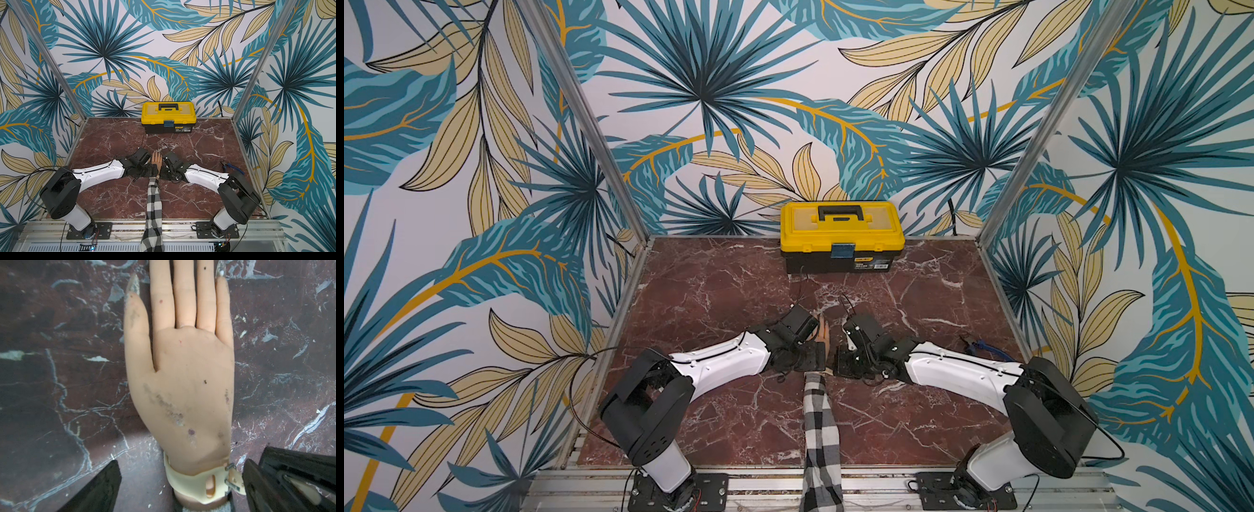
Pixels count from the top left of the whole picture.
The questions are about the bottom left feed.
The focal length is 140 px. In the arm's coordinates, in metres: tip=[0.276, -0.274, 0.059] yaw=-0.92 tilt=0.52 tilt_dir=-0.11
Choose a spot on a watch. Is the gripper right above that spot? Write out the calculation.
Watch: at (197, 483)
Where the gripper would land: (180, 464)
Gap right in the image ≈ 0.012 m
Gap up in the image ≈ -0.015 m
Image right, in the arm's axes = (cos(yaw), sin(yaw)) = (cos(-0.92), sin(-0.92)) = (0.606, -0.796)
Image up, in the arm's axes = (-sin(yaw), cos(yaw)) = (0.796, 0.606)
Move = gap right * image right + gap up * image up = 0.012 * (0.606, -0.796) + (-0.015) * (0.796, 0.606) = (-0.005, -0.019) m
Goal = tip + move = (0.276, -0.274) + (-0.005, -0.019) = (0.271, -0.293) m
Length of the move = sqrt((-0.005)^2 + (-0.019)^2) = 0.01965 m
Lined up (within 0.02 m)? 0.01965 < 0.02, so yes
